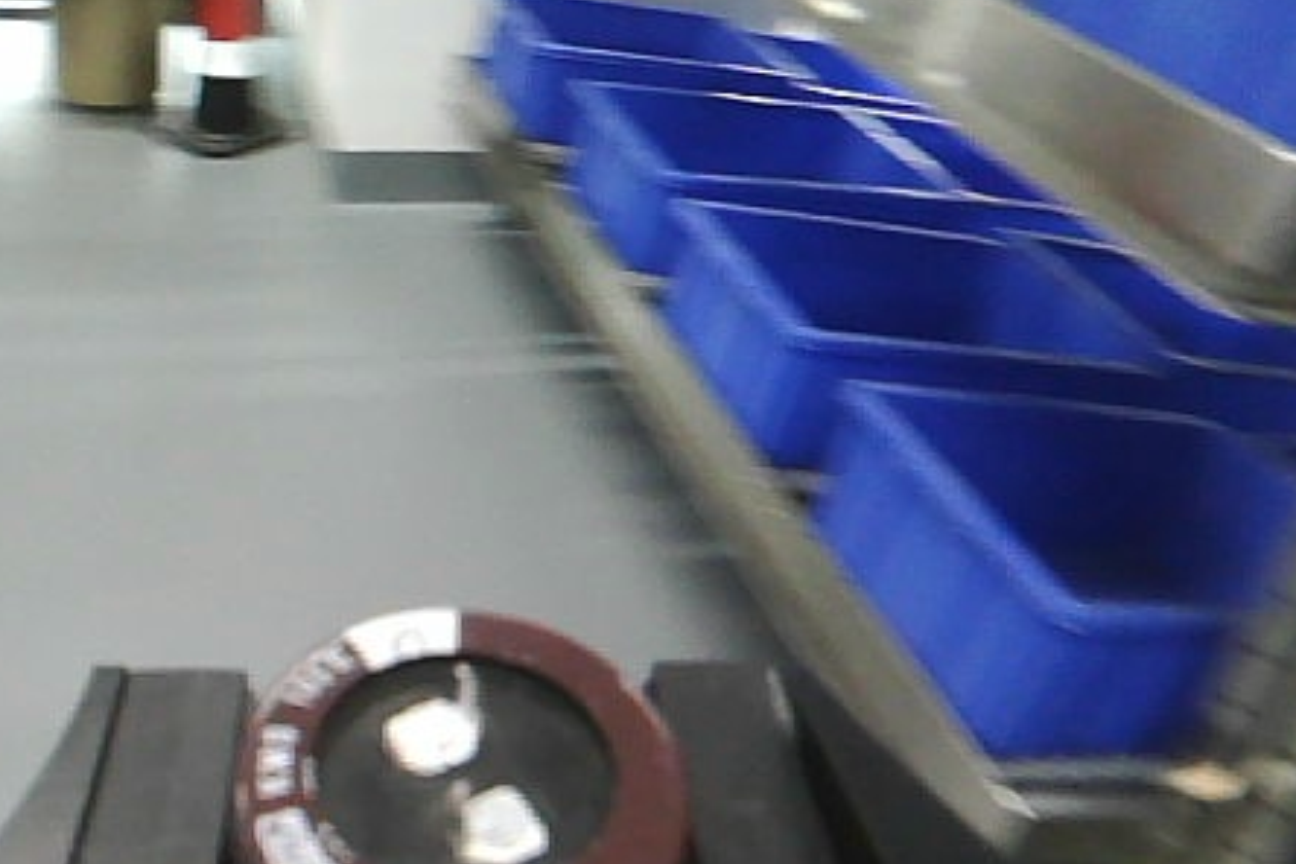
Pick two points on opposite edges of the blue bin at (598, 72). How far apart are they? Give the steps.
Real size ~ 48.9 cm
Edges: (488, 59), (790, 95)
Apparent size = sqrt((790 - 488)**2 + (95 - 59)**2) = 304 px
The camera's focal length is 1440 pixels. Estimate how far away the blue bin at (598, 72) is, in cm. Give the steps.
Depth = focal length * real size / apparent size = 1440 * 48.9 / 304 = 231.6 cm
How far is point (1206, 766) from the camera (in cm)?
112.9
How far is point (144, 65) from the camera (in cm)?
301.4
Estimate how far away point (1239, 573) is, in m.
1.43
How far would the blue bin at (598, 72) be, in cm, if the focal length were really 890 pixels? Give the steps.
Depth = focal length * real size / apparent size = 890 * 48.9 / 304 = 143.2 cm
